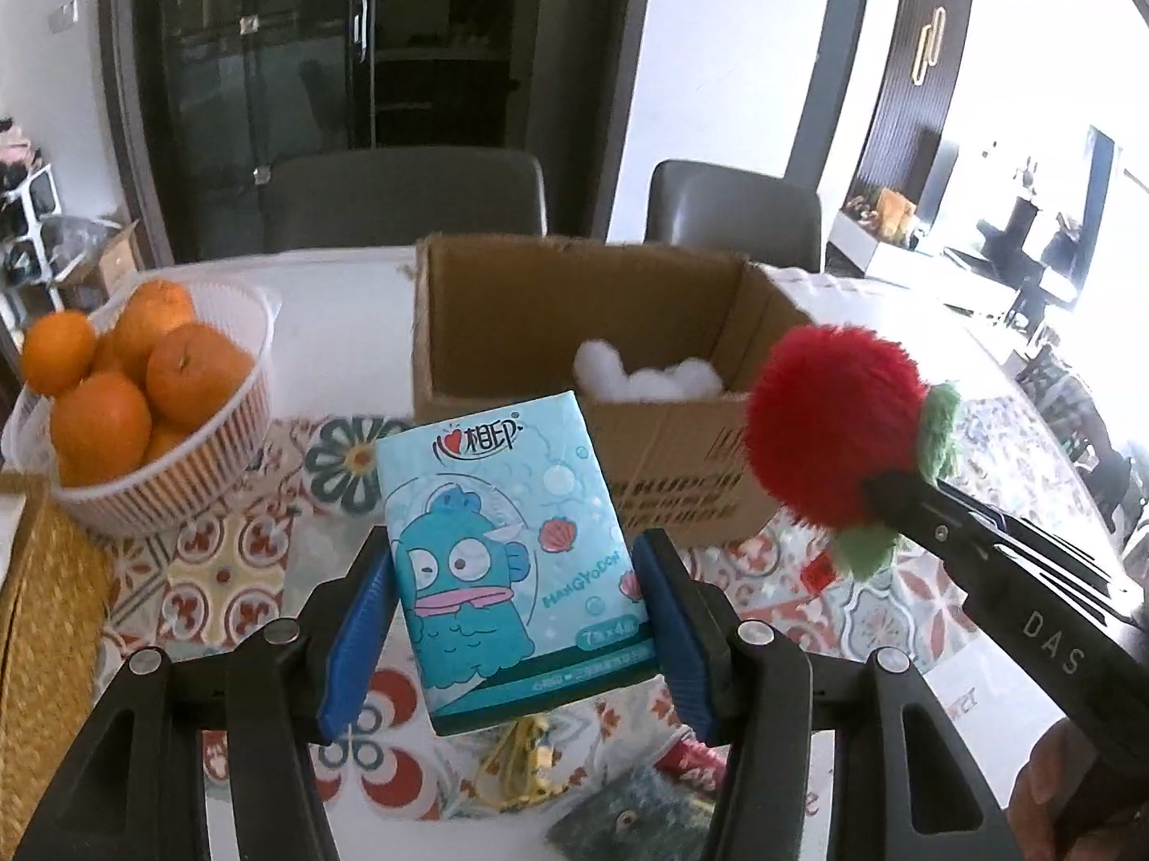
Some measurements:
(1) Determine the physical width of the teal pack at pixel x=521, y=597.
Solution: approximately 1.9 in
(2) Not the pixel distance, the real one: how far is the cardboard box at pixel x=507, y=310 from the white basket at pixel x=168, y=491?
Solution: approximately 10.3 in
(3) When you look at this photo, can you tell me which of the two, the cardboard box at pixel x=507, y=310 or the teal pack at pixel x=521, y=597, is positioned farther away from the camera that took it?
Solution: the cardboard box
